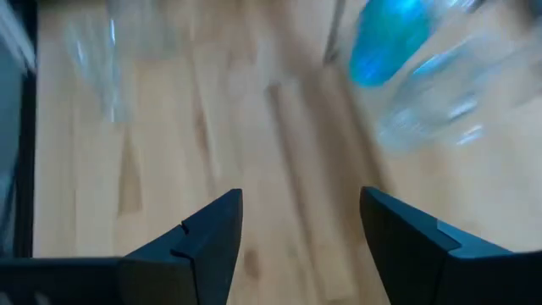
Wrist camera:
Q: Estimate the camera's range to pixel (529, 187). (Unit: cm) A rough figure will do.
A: ~29 cm
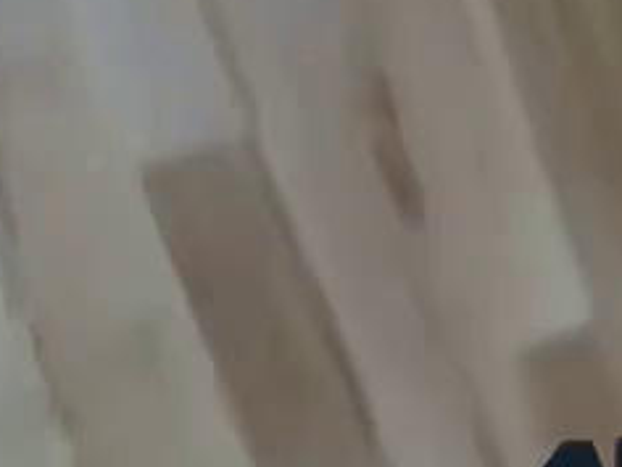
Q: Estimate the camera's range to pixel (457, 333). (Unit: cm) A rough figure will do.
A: ~30 cm
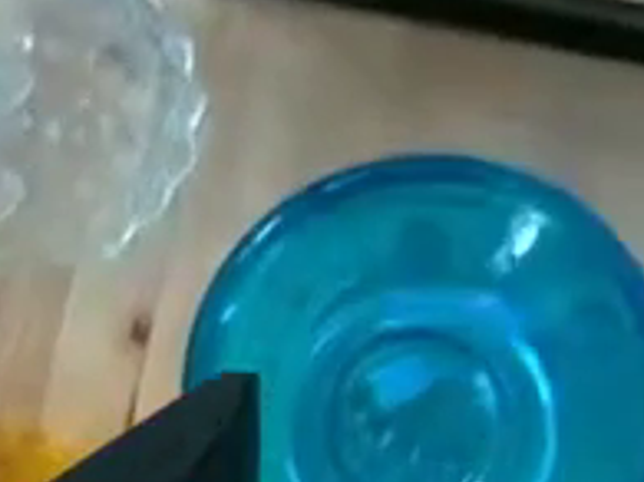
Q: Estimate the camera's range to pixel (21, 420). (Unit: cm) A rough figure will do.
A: ~24 cm
